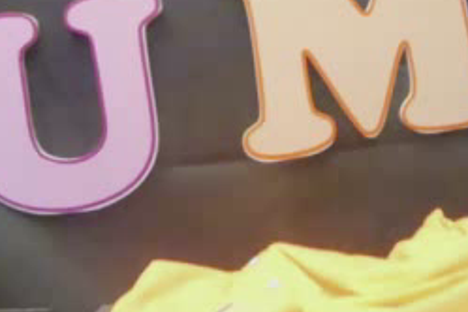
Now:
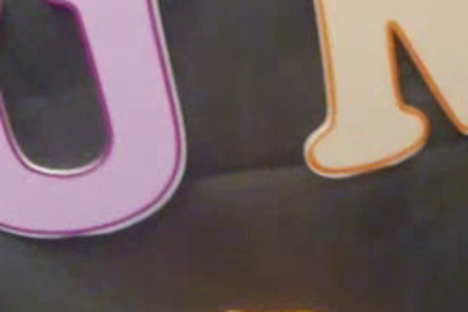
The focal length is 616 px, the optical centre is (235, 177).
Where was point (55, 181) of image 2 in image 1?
[60, 167]
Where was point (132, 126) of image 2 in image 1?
[121, 126]
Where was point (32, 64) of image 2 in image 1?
[55, 77]
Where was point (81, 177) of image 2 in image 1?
[79, 164]
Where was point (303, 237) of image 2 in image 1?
[249, 218]
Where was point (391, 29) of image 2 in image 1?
[306, 56]
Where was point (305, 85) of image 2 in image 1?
[244, 95]
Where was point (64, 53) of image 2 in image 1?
[79, 70]
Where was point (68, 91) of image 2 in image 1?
[79, 97]
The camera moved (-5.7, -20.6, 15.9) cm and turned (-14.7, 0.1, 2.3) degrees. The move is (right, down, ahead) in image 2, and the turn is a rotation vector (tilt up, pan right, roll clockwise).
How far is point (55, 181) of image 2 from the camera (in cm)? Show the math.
Match in image 1: (60, 167)
Lens distortion: too large to triangulate
Estimated depth ≈ 56.6 cm
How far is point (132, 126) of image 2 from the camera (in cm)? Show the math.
Match in image 1: (121, 126)
Lens distortion: too large to triangulate
Estimated depth ≈ 54.6 cm
